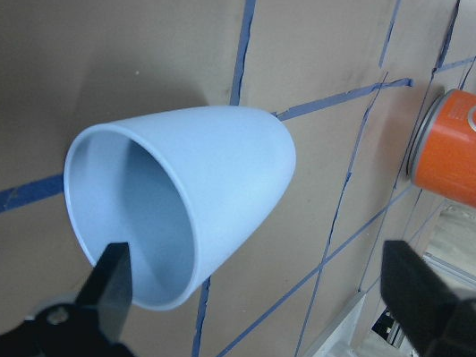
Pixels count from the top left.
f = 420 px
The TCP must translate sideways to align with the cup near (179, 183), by 3 cm to the left.
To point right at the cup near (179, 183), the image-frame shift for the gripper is up.
